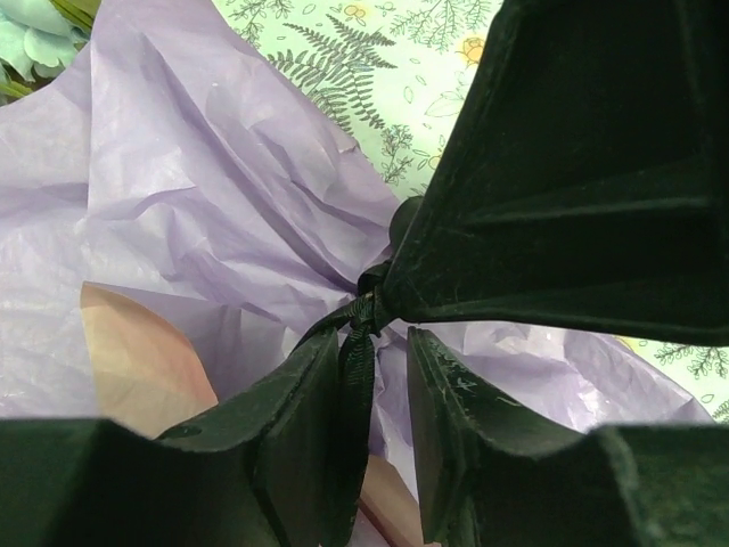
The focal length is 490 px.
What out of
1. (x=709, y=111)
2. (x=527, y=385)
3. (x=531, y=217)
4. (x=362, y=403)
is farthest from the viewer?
(x=527, y=385)

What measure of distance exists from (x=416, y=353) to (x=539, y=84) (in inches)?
2.74

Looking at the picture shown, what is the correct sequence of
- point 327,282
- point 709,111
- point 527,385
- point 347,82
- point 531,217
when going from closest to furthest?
point 709,111, point 531,217, point 527,385, point 327,282, point 347,82

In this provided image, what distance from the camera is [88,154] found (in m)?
0.22

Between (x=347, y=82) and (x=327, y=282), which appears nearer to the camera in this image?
(x=327, y=282)

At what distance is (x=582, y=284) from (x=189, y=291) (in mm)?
152

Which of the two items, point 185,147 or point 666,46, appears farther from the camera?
point 185,147

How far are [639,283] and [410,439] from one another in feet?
0.37

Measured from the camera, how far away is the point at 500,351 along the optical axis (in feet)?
0.54

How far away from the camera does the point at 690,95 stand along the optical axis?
0.205 ft

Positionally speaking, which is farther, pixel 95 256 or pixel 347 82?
pixel 347 82

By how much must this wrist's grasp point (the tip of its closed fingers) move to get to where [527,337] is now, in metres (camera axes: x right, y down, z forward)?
(0.056, 0.002, 0.021)

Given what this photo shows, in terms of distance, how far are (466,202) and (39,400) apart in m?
0.18

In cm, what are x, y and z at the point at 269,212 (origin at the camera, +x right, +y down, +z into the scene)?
(-3.8, -2.4, 19.5)

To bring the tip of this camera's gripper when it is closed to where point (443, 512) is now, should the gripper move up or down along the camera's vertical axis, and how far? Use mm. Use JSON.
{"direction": "down", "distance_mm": 18}

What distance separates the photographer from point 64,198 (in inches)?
8.46

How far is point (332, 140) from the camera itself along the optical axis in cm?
20.3

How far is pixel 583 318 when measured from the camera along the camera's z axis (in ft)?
0.31

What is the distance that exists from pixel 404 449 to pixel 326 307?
0.06m

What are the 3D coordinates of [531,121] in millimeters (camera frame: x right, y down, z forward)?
(30, -27, 86)

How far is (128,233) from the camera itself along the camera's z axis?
8.05 inches

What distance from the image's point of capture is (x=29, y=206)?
0.21m

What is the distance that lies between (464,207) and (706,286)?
4.6cm

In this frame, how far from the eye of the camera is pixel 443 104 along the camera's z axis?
0.939ft

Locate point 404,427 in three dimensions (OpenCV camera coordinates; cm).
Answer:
(1.5, 5.7, 18.1)

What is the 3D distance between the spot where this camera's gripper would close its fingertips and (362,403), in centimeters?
2.5

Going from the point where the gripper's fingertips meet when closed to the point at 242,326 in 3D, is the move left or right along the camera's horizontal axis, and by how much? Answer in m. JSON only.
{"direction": "left", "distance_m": 0.049}
